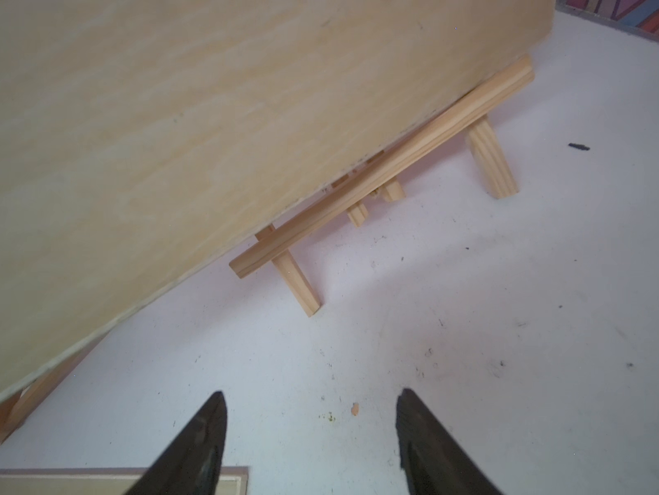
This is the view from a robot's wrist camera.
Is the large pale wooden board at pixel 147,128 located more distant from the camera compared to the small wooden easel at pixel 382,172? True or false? False.
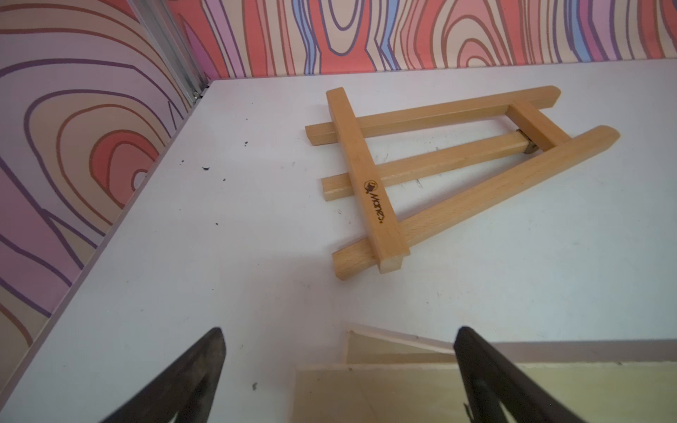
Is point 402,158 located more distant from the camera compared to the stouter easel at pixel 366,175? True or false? True.
